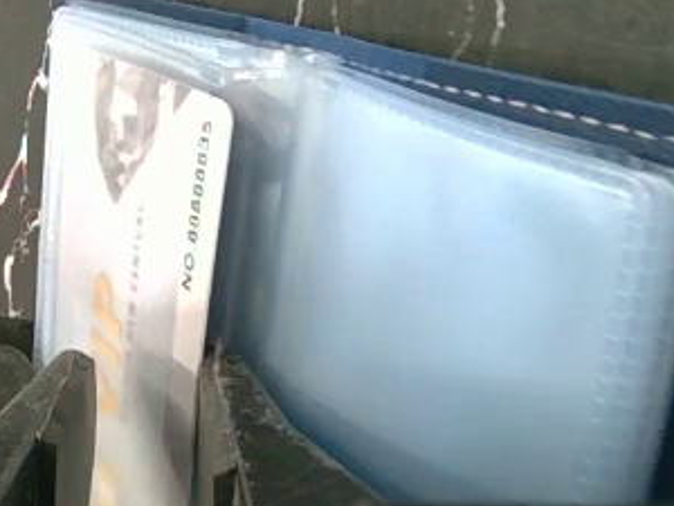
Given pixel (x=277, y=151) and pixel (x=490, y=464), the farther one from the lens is pixel (x=277, y=151).
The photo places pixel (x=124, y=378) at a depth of 16 centimeters.
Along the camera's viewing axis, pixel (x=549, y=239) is 10 centimeters out.
